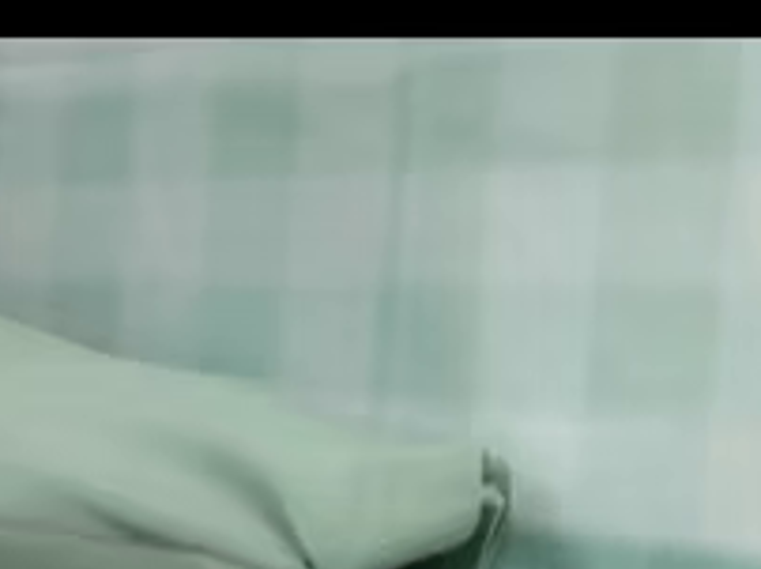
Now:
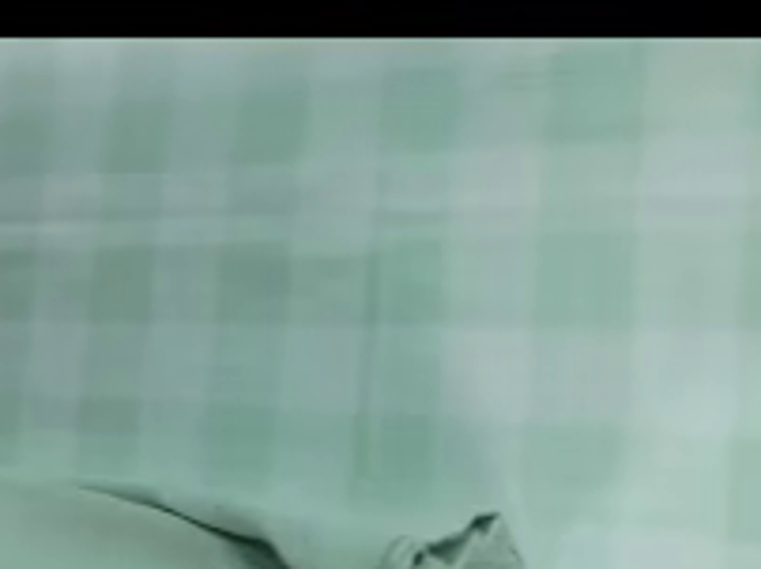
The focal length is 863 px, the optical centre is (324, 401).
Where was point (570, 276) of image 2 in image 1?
[660, 132]
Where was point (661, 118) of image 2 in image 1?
out of view
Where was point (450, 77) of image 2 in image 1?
out of view
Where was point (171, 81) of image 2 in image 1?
out of view
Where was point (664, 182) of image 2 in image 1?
out of view
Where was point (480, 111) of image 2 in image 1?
out of view
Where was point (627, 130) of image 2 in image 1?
out of view
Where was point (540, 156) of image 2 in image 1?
out of view
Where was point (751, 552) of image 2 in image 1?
out of view
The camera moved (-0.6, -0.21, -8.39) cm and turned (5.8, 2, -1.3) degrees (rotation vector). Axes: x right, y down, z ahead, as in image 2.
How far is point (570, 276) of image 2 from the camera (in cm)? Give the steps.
In image 1: (660, 132)
Lens distortion: small
Without the rotation = (660, 132) rotated by (-5.8, -2, 1.3) degrees = (623, 235)
Parallax in x = 623 - 570 = 53 px
Pixels from centre = 623 - 324 = 299 px
Depth = (focal length · move right - pixels from centre · move ahead) / parallax = (863 · (-0.6) - 299 · (-8.39)) / 53 = (-517.8 - (-2508.61)) / 53 = 1990.81 / 53 = 37.6 cm
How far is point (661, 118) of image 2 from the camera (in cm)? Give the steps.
In image 1: out of view, so can't triangulate
Depth ≈ 37.2 cm
